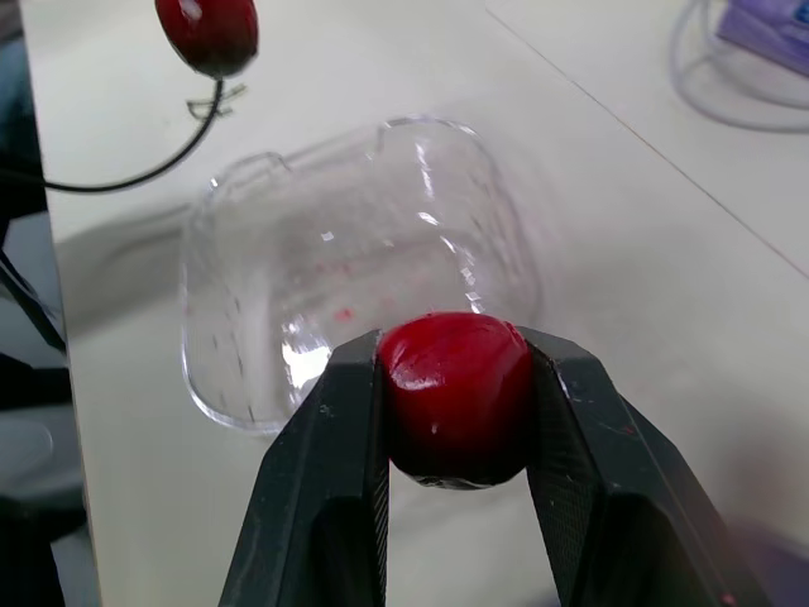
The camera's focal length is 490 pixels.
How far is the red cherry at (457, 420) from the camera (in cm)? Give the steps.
Real size ≈ 2.8 cm
Edges: (452, 312), (461, 488)
Size in the image = sqrt((461 - 452)^2 + (488 - 312)^2) = 176 px
Distance from the camera = focal length * real size / size in the image = 490 * 2.8 / 176 = 7.8 cm
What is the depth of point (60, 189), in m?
0.377
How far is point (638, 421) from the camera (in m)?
0.065
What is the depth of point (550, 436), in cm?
7.1
